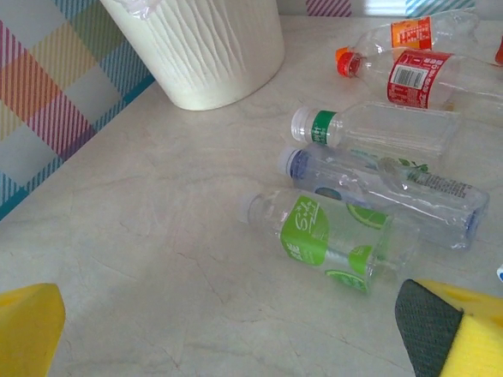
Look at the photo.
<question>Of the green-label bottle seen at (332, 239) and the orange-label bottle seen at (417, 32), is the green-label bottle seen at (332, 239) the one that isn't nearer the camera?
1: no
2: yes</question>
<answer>1: no</answer>
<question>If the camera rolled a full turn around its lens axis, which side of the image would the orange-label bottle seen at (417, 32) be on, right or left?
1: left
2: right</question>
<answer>2: right</answer>
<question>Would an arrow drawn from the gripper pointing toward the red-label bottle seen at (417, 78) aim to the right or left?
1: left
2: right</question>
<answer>2: right</answer>
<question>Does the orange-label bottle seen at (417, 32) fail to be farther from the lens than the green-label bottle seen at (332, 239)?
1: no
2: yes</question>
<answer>1: no</answer>
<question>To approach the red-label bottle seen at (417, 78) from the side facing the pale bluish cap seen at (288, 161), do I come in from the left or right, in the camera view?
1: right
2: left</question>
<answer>2: left</answer>
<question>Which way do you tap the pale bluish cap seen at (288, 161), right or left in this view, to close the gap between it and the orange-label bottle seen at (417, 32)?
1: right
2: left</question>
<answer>1: right</answer>
